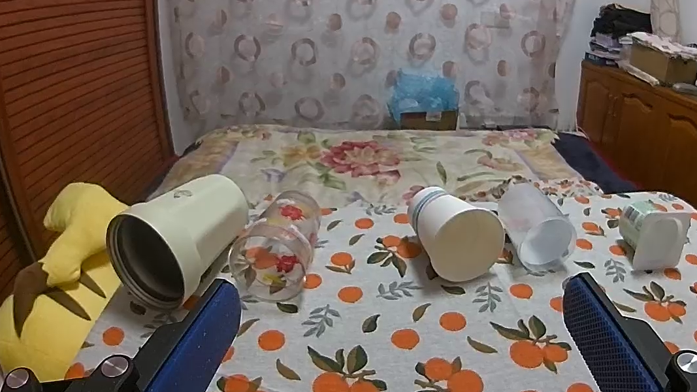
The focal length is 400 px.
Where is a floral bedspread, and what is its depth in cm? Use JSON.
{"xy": [378, 161], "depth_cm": 131.7}
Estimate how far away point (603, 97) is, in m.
2.087
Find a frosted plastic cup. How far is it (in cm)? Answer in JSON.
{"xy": [538, 229], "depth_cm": 34.6}
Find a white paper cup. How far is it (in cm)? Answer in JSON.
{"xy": [456, 236], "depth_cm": 32.9}
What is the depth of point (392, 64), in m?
2.186
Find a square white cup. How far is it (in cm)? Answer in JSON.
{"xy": [656, 236], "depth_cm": 33.5}
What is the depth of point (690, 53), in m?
1.513
